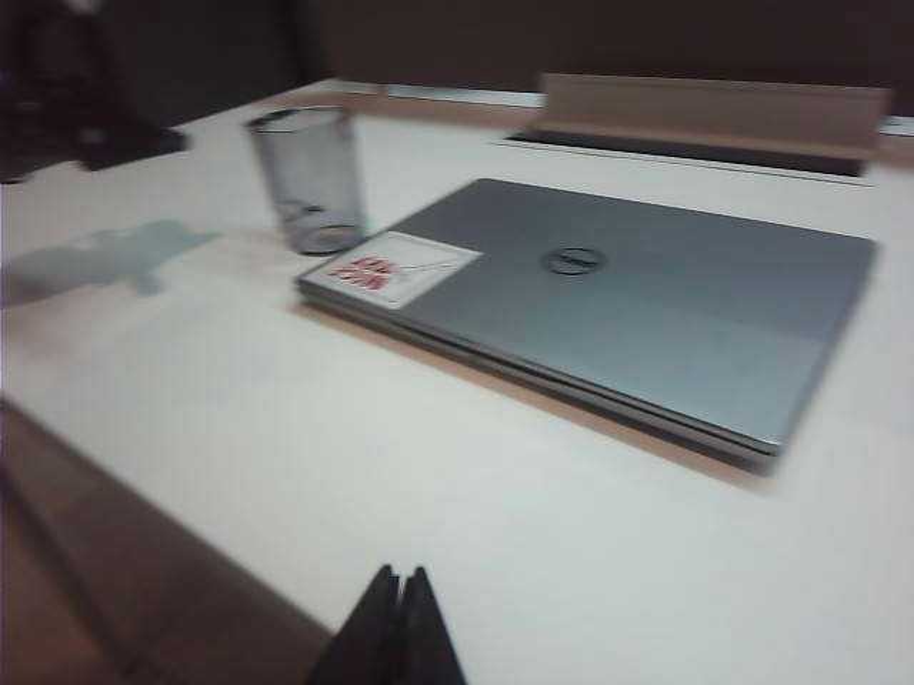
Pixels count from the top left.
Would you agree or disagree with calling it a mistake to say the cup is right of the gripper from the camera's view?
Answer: agree
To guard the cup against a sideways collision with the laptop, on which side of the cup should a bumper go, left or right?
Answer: right
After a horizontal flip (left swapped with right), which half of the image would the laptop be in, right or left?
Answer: left
